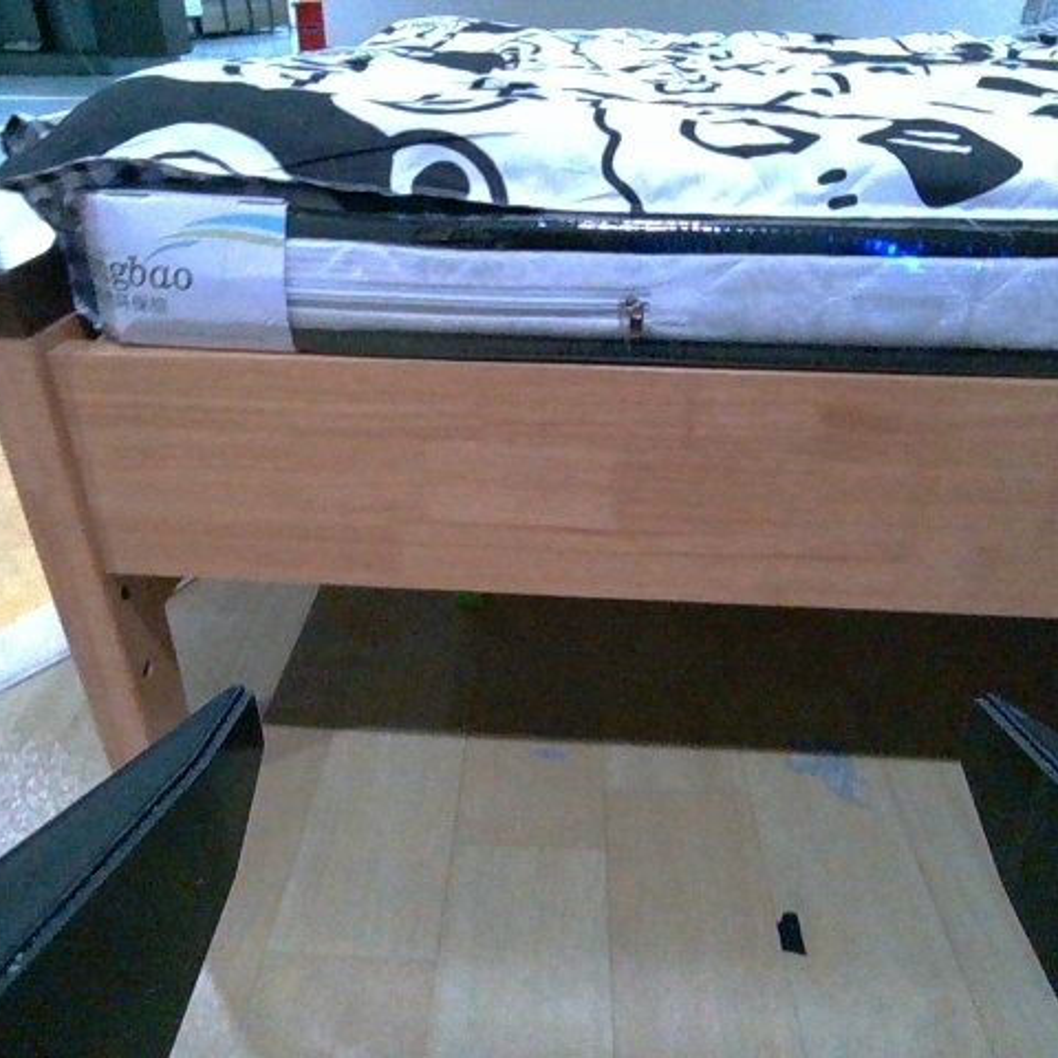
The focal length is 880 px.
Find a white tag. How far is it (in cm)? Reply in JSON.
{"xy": [188, 265], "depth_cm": 49.3}
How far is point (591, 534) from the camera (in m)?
0.57
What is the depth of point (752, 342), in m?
0.50
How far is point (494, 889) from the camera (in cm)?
68.6
